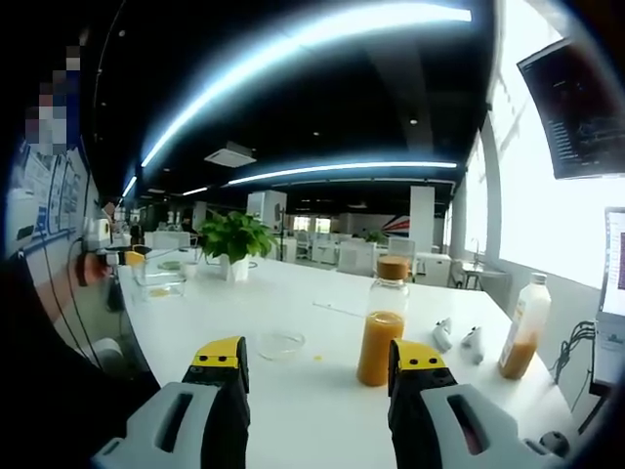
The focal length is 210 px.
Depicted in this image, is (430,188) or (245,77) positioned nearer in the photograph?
(245,77)

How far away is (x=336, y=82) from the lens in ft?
6.409

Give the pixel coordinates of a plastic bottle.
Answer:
(519, 338)

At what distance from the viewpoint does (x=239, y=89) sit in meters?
2.011

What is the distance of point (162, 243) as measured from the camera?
5.457 feet

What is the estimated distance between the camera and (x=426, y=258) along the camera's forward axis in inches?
110.82

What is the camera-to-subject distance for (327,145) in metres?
3.661

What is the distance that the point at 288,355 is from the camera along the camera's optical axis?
38.1 cm

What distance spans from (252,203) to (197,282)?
4.930 meters

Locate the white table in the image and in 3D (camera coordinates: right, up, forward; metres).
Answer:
[293,410], at (-0.043, -0.244, 0.222)

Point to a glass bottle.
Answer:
[383, 332]

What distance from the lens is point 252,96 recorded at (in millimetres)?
2192

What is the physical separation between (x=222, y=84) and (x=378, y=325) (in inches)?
114.74

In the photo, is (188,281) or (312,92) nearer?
(188,281)

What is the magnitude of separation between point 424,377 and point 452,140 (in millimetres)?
3916

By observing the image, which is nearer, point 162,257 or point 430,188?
point 162,257

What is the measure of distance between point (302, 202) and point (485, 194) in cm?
431.7

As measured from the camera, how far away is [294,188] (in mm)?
5398

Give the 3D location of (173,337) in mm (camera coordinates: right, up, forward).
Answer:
(-345, -221, 345)

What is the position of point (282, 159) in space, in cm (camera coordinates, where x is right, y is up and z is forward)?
(-92.9, 188.9, 444.5)
